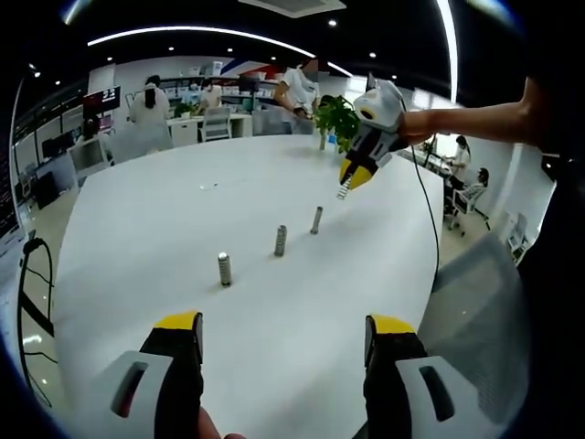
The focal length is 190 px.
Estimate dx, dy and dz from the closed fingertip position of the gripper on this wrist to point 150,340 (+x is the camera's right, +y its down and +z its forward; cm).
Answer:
(-7.1, -0.3, -5.0)

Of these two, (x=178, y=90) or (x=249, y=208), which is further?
(x=178, y=90)

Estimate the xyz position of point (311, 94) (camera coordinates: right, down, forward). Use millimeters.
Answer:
(203, -1162, 1381)

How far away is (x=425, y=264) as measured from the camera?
350mm

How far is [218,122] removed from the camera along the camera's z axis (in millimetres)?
2574

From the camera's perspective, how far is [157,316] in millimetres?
196

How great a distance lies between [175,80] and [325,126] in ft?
17.474

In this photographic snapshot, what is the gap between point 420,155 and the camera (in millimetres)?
2619

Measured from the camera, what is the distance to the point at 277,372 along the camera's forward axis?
17.2cm

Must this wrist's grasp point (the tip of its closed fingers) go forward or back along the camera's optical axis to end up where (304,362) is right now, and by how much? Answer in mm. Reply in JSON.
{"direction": "forward", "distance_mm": 70}

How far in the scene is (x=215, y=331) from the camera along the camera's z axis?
20.2 centimetres

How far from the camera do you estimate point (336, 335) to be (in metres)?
0.219

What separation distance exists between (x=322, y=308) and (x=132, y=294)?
0.287m

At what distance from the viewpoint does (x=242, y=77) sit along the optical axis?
305.6 centimetres

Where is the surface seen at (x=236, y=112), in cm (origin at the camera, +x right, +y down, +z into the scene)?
(-110.3, -247.3, 350.7)

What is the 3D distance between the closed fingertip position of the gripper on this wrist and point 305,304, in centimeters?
14.9

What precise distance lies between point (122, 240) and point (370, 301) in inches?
18.85

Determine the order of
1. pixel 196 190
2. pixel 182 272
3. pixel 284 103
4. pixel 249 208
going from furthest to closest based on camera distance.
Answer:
pixel 284 103
pixel 196 190
pixel 249 208
pixel 182 272

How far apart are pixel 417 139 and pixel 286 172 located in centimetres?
46.3

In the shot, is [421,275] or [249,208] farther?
[249,208]

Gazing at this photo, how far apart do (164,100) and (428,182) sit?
110.25 inches

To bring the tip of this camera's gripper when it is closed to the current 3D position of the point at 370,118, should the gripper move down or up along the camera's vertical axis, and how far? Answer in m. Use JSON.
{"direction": "up", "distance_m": 0.239}

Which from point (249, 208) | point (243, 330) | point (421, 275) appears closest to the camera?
point (243, 330)

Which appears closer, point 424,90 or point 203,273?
point 203,273

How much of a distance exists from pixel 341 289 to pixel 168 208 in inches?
16.24

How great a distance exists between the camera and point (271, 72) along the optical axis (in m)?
4.773

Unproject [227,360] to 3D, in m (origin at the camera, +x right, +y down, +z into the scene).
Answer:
(-0.069, 0.150, 0.175)
